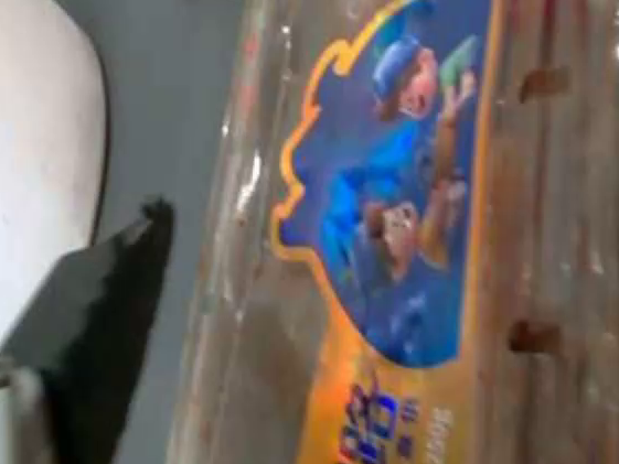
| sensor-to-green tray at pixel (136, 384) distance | Not found |
